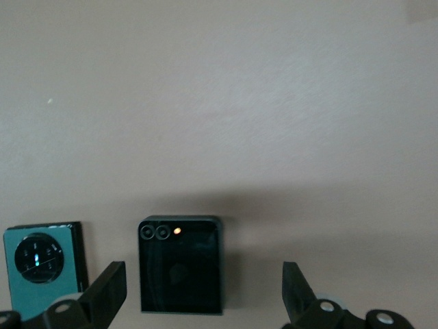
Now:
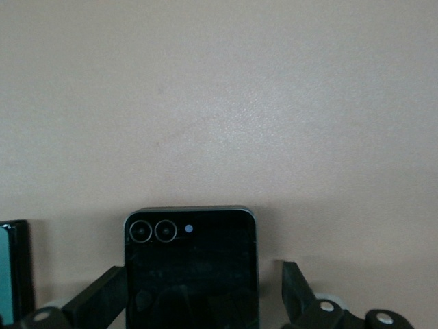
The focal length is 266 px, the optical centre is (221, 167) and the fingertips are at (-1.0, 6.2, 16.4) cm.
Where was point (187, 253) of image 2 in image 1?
[177, 246]
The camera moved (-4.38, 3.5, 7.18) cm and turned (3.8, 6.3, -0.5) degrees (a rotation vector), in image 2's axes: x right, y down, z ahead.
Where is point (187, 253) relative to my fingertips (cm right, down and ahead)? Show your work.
Match in image 1: (177, 246)
Lens distortion: small
Without the rotation = (177, 246) rotated by (-3.8, -6.3, 0.5) degrees = (144, 267)
Parallax in x = 144 - 187 = -43 px
Pixels from centre = 144 - 221 = -77 px
Depth = (focal length · move right - pixels from centre · move ahead) / parallax = (266 · (-4.38) - (-77) · 7.18) / (-43) = (-1165.08 - (-552.86)) / (-43) = -612.22 / (-43) = 14.2 cm
Right of the camera = (x - centre x) · depth / focal length = (187 - 221) · 14.2 / 266 = -1.8 cm
Down from the camera = (y - centre y) · depth / focal length = (253 - 167) · 14.2 / 266 = 4.6 cm
Offset = (right, down, depth) - fingertips = (-1.8, 4.6, 14.2) - (-1.0, 6.2, 16.4) = (-0.8, -1.6, -2.2) cm
Between the fingers? maybe
